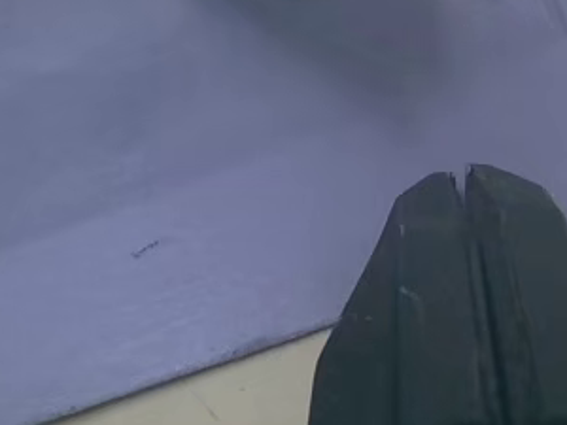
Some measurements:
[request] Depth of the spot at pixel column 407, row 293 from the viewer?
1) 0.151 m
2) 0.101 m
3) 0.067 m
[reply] 3
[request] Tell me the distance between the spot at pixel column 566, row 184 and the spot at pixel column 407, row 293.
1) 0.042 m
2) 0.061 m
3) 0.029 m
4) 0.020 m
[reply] 1
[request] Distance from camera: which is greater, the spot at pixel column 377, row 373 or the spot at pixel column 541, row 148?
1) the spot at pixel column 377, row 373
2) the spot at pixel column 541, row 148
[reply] 2
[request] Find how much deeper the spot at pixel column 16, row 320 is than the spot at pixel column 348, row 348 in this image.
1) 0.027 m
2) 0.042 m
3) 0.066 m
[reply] 2
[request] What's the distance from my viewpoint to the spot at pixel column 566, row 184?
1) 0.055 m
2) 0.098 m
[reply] 2
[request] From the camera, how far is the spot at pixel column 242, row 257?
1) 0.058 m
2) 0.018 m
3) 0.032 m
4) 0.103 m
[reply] 4
